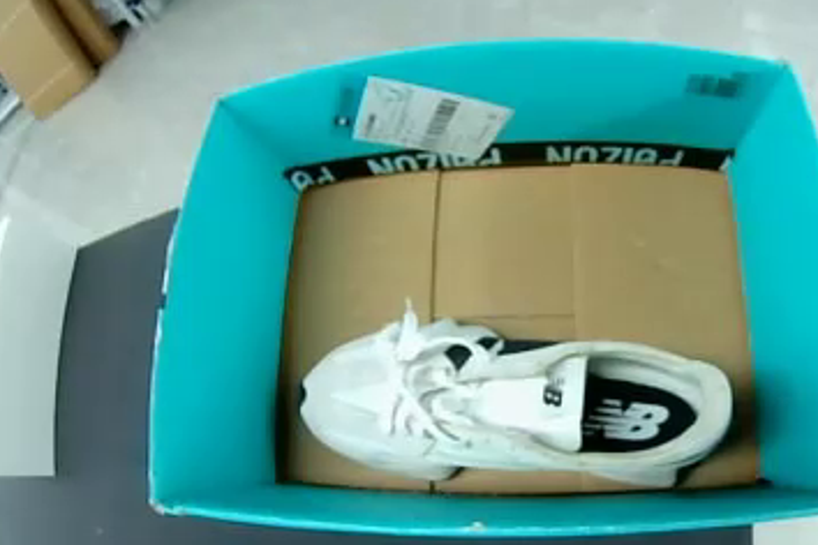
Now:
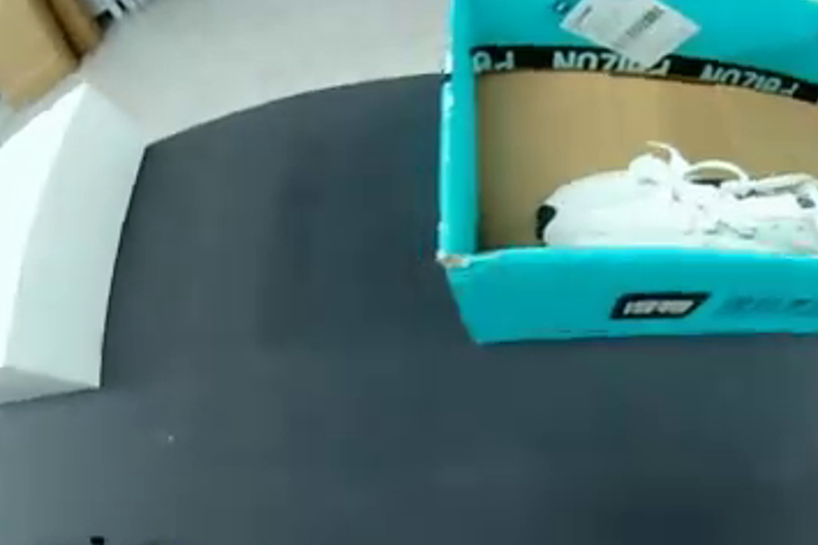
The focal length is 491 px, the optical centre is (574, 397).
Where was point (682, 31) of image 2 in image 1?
[493, 118]
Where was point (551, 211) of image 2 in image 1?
[303, 393]
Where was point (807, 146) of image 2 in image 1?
[686, 238]
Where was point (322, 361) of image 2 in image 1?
hidden
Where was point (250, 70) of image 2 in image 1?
hidden
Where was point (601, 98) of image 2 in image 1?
[421, 207]
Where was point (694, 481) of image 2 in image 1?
out of view
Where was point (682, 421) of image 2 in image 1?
out of view
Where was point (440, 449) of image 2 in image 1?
out of view
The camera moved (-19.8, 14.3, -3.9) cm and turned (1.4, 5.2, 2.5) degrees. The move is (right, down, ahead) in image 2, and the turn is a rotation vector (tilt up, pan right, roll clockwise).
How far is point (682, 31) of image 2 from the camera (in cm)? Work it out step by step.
Match in image 1: (493, 118)
Lens distortion: too large to triangulate
Depth by eye ≈ 35.3 cm
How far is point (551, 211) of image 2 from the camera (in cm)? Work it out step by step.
Match in image 1: (303, 393)
Lens distortion: too large to triangulate
Depth by eye ≈ 32.6 cm
